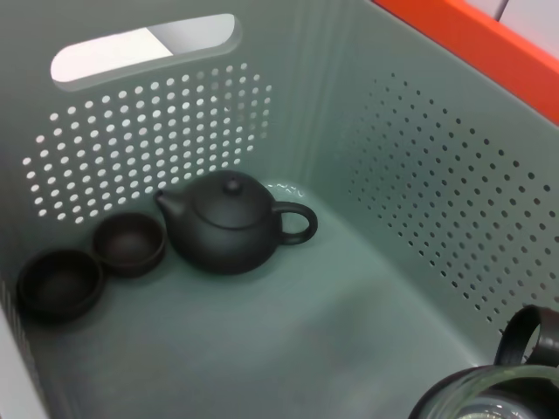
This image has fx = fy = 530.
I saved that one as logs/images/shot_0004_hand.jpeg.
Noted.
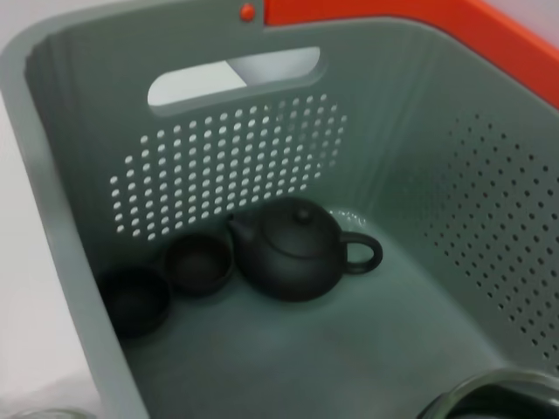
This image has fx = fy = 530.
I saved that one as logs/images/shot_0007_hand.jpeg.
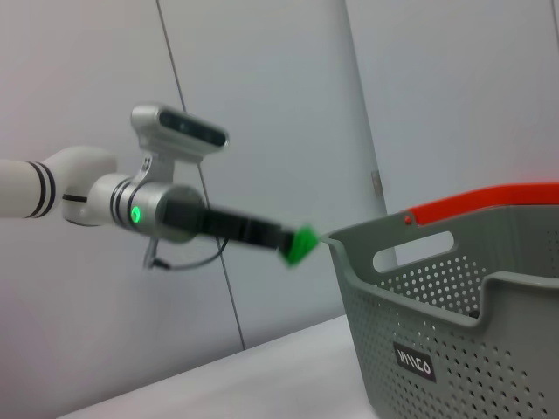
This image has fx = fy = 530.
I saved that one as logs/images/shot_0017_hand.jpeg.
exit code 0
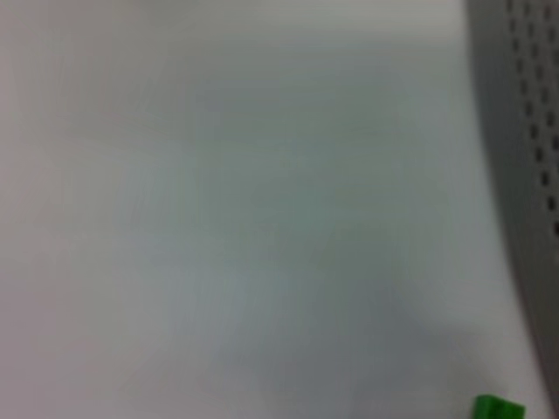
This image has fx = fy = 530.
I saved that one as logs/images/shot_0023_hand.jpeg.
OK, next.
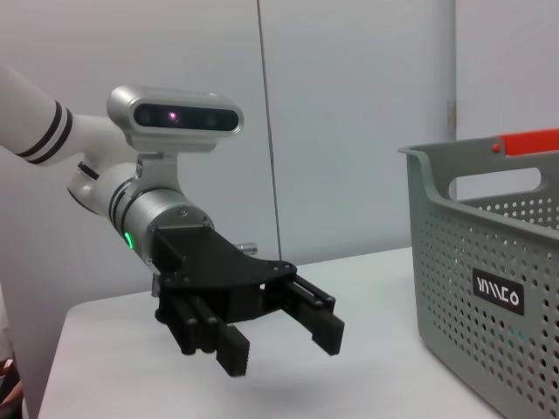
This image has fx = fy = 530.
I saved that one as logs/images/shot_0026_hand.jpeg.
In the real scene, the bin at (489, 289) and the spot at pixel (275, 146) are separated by 0.477m, point to point.
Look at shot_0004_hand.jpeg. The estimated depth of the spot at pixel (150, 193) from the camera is 0.376m.
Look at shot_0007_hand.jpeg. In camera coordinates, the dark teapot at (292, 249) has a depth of 0.351m.
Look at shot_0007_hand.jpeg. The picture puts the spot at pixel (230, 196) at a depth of 0.374m.
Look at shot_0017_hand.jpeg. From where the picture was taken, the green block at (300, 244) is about 0.523m away.
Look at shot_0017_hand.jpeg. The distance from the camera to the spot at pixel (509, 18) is 0.612m.
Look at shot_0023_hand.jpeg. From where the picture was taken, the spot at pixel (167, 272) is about 0.217m away.
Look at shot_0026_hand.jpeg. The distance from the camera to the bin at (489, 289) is 0.391m.
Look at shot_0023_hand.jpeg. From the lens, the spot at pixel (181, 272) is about 0.218m away.
